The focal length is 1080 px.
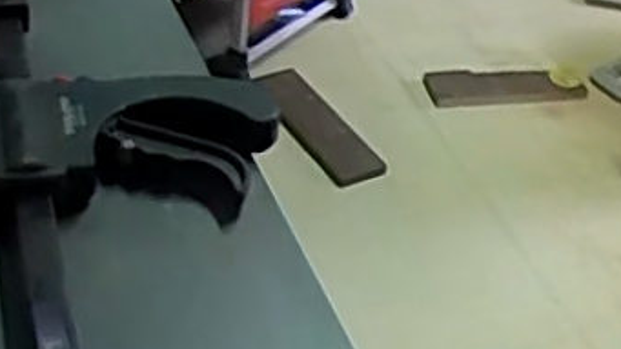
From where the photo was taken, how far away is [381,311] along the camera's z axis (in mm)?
1511

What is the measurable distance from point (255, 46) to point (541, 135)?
544 millimetres

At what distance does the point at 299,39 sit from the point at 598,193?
0.631 m

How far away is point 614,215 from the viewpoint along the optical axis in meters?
1.762

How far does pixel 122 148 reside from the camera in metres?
0.535

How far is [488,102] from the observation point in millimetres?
1999

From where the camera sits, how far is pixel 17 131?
0.506 m

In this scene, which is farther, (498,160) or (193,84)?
(498,160)

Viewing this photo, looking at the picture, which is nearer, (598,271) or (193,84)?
(193,84)

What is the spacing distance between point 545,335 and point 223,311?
3.787 ft

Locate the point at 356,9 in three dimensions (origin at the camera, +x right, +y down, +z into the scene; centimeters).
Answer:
(9.1, -33.1, 216.0)

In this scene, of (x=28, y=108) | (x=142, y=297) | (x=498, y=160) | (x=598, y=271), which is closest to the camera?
(x=142, y=297)

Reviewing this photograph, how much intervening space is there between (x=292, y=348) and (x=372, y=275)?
43.09 inches

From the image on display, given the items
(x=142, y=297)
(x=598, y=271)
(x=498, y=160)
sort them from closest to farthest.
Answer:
(x=142, y=297) < (x=598, y=271) < (x=498, y=160)

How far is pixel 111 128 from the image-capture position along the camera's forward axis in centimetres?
54.2

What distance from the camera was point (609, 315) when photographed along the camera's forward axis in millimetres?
1603

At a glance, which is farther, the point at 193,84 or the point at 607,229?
the point at 607,229

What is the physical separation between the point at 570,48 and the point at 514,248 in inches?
26.68

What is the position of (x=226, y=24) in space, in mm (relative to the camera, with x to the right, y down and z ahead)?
(-159, -285, 2045)

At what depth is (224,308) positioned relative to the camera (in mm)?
483

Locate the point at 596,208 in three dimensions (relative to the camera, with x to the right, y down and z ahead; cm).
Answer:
(47.2, 5.6, 177.5)

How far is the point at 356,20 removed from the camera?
212.7cm

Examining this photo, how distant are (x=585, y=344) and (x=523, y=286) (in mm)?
122
